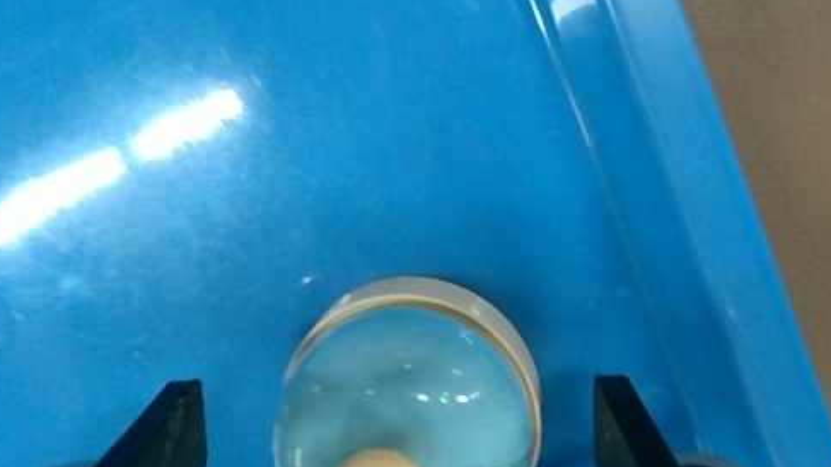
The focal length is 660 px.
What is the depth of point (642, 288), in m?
0.160
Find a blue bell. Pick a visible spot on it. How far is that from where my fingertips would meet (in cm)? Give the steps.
Where the fingertips would meet: at (399, 389), depth ≈ 16.4 cm
Blue bell: at (405, 421), depth ≈ 13.0 cm
Ahead = object depth − fingertip depth = 13.0 − 16.4 = -3.4 cm
Right of the fingertips ≈ 0.3 cm
Down from the fingertips ≈ -0.6 cm
Straight-line distance = √(ahead² + right² + down²) = √((-3.4)² + 0.3² + (-0.6)²) = 3.5 cm
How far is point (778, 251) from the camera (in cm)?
15.8
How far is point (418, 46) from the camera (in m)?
0.162
